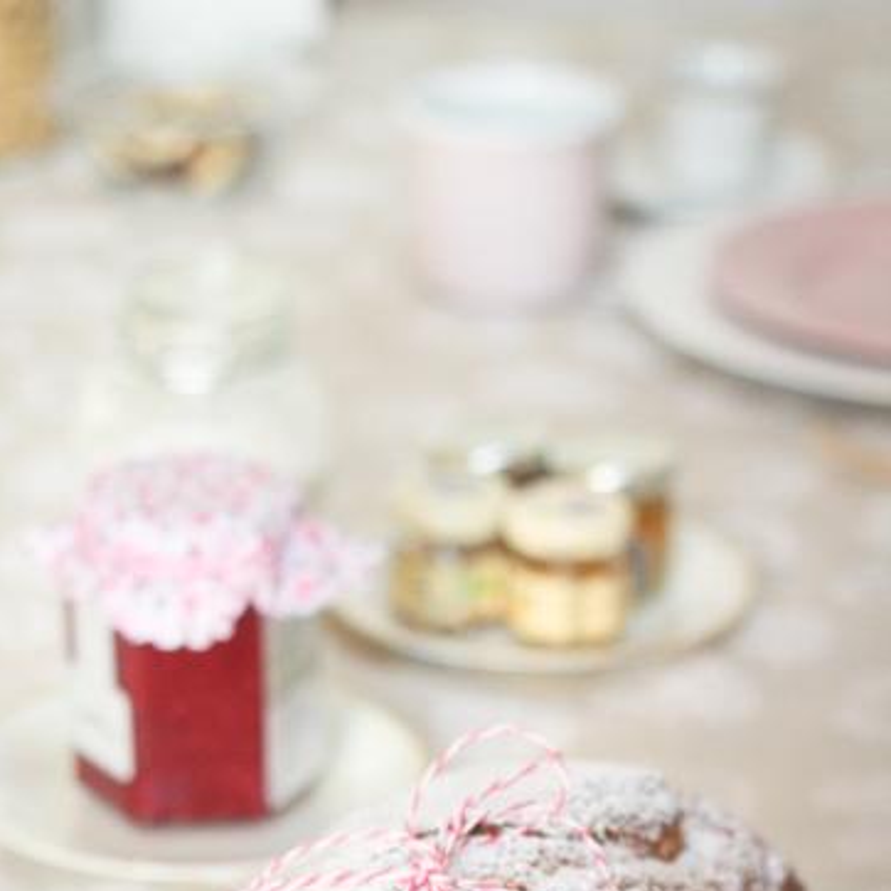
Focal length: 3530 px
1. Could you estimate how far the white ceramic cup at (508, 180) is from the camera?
1470 millimetres
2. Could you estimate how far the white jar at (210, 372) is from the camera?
1185 millimetres
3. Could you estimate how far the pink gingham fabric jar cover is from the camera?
1012 millimetres
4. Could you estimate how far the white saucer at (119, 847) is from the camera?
1050 millimetres
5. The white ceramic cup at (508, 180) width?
84 millimetres
